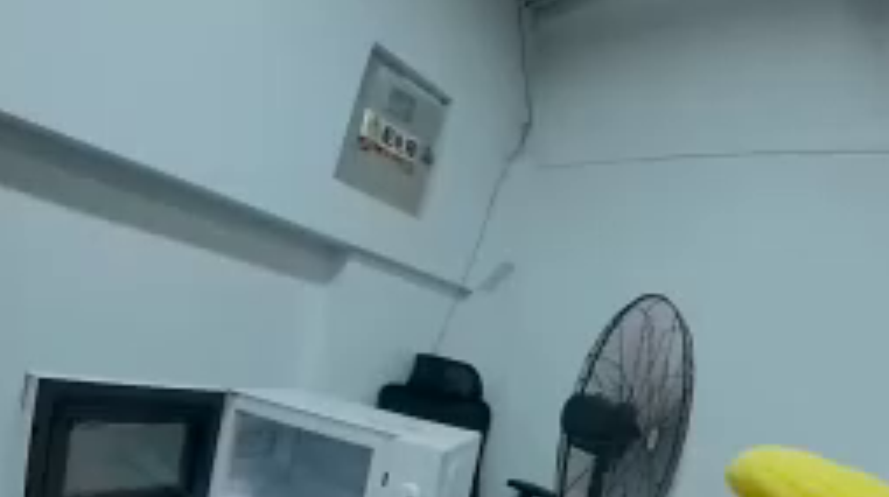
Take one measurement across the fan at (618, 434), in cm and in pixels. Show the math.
Real size ≈ 35.0 cm
Edge pixels: (560, 420), (679, 449)
Size in pixels = sqrt((679 - 560)^2 + (449 - 420)^2) = 122 px
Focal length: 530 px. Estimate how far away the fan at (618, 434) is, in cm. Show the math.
Depth = focal length * real size / size in pixels = 530 * 35.0 / 122 = 152.0 cm
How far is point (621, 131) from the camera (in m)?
2.184
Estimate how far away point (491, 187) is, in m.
2.434
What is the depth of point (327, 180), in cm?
175.3
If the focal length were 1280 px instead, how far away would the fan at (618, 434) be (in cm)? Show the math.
Depth = focal length * real size / size in pixels = 1280 * 35.0 / 122 = 367.2 cm
